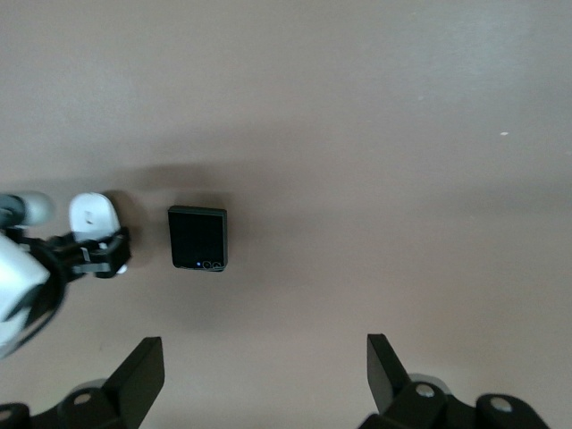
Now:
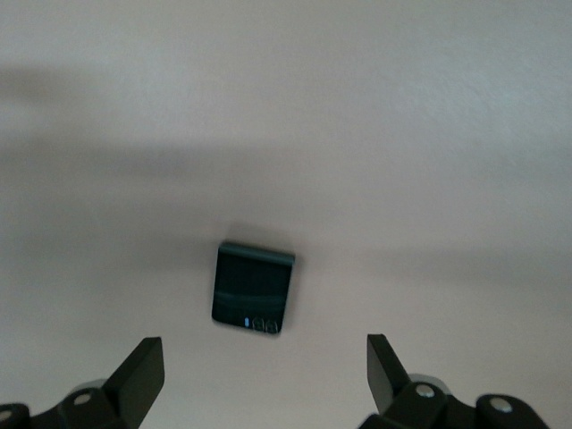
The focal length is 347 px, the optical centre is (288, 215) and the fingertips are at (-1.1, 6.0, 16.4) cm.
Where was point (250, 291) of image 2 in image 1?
[197, 240]
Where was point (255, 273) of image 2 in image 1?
[198, 225]
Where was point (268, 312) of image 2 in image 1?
[213, 255]
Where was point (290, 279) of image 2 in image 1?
[224, 227]
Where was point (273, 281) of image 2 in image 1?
[212, 230]
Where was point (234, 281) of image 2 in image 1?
[183, 233]
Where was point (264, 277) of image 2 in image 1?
[204, 227]
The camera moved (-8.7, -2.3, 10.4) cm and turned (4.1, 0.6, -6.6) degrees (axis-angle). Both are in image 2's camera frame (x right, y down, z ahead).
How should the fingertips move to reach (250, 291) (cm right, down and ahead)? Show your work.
In image 1: (197, 240)
Lens distortion: small
Corrected for the turn = (197, 240) rotated by (-4.1, -0.6, 6.6) degrees = (189, 254)
Shift in x = 189 - 250 = -61 px
Pixels from centre = 189 - 288 = -99 px
Depth = (focal length * move right - pixels from centre * move ahead) / shift = (347 * (-8.7) - (-99) * 10.4) / (-61) = (-3018.9 - (-1029.6)) / (-61) = -1989.3 / (-61) = 32.6 cm
Right of the camera = (x - centre x) * depth / focal length = (250 - 288) * 32.6 / 347 = -3.6 cm
Down from the camera = (y - centre y) * depth / focal length = (291 - 215) * 32.6 / 347 = 7.1 cm
From the fingertips = (right, down, depth) - fingertips = (-3.6, 7.1, 32.6) - (-1.1, 6.0, 16.4) = (-2.5, 1.1, 16.2) cm
Is that point where the fingertips would close? no
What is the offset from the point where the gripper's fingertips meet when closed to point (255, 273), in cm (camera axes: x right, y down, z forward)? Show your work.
In image 1: (198, 225)
Lens distortion: small
Corrected for the turn = (198, 225) rotated by (-4.1, -0.6, 6.6) degrees = (192, 239)
Shift in x = 192 - 255 = -63 px
Pixels from centre = 192 - 288 = -96 px
Depth = (focal length * move right - pixels from centre * move ahead) / shift = (347 * (-8.7) - (-96) * 10.4) / (-63) = (-3018.9 - (-998.4)) / (-63) = -2020.5 / (-63) = 32.1 cm
Right of the camera = (x - centre x) * depth / focal length = (255 - 288) * 32.1 / 347 = -3.1 cm
Down from the camera = (y - centre y) * depth / focal length = (273 - 215) * 32.1 / 347 = 5.4 cm
From the fingertips = (right, down, depth) - fingertips = (-3.1, 5.4, 32.1) - (-1.1, 6.0, 16.4) = (-2.0, -0.6, 15.7) cm
Is that point where the fingertips would close? no
